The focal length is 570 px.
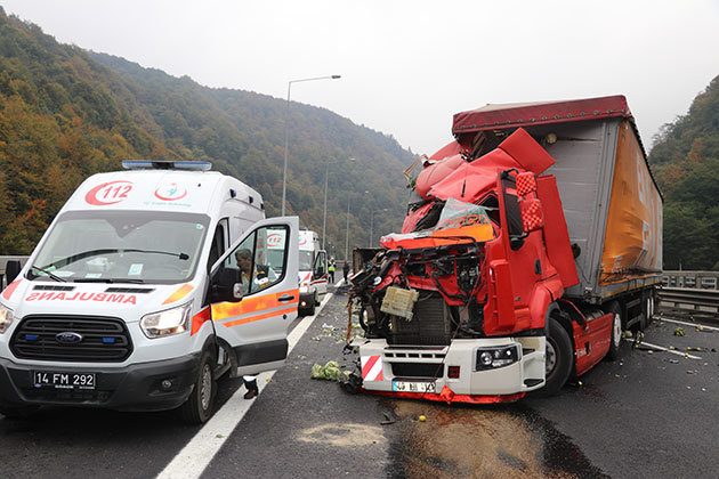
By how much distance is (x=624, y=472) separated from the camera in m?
4.38

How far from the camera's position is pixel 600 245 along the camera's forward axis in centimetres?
762

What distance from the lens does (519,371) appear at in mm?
5957

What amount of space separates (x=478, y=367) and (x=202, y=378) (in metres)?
2.78

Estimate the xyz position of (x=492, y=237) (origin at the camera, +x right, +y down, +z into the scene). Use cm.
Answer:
(140, -2, 598)

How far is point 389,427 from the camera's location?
18.0 feet

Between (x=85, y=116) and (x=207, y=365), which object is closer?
(x=207, y=365)

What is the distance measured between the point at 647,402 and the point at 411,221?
11.8 feet

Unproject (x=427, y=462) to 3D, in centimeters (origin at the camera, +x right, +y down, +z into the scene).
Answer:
(54, 179, 455)

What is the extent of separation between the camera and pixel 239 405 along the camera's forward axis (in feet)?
20.2

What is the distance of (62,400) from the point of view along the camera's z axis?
15.2ft

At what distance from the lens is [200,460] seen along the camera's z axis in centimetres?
442

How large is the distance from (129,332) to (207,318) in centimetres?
82

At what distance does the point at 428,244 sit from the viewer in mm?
6156

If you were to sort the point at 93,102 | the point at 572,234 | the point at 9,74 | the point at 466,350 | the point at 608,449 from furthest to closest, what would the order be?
1. the point at 93,102
2. the point at 9,74
3. the point at 572,234
4. the point at 466,350
5. the point at 608,449

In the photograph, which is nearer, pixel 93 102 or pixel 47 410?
pixel 47 410

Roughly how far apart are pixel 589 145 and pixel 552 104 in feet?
2.43

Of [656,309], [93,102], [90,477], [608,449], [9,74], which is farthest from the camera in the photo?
[93,102]

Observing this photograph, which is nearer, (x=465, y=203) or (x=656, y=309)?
(x=465, y=203)

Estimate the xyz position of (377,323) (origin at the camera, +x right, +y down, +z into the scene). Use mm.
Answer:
(206, 977, 6625)

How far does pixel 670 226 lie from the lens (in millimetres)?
61281

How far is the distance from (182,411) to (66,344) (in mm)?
1189

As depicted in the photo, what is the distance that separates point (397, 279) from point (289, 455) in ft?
7.76
